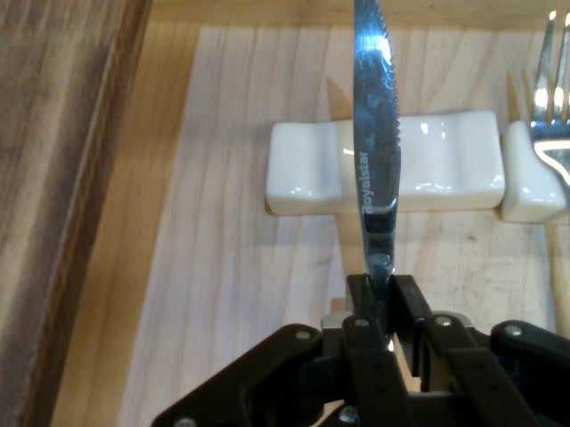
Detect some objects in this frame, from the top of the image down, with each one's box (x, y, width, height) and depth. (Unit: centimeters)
- silver fork: [531, 11, 39, 193], 23.1 cm
- white ceramic cutlery rest: [266, 111, 239, 104], 23.7 cm
- white ceramic cutlery rest: [501, 121, 69, 102], 22.7 cm

